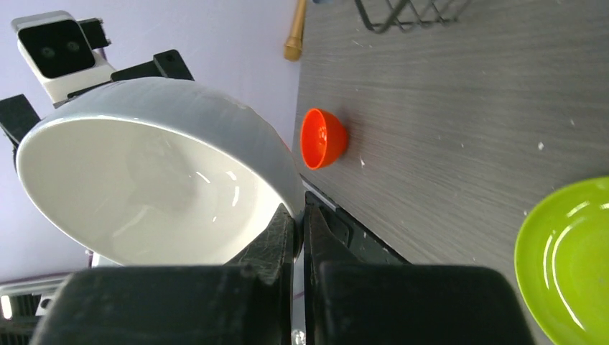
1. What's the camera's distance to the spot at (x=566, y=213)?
24.6 cm.
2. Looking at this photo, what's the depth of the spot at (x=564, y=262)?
25.2 cm.
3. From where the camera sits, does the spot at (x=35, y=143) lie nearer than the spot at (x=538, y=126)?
Yes.
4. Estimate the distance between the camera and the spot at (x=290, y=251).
8.8 cm.
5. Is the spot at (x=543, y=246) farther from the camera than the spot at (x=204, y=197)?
Yes.
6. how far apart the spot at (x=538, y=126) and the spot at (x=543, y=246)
10.4 cm.
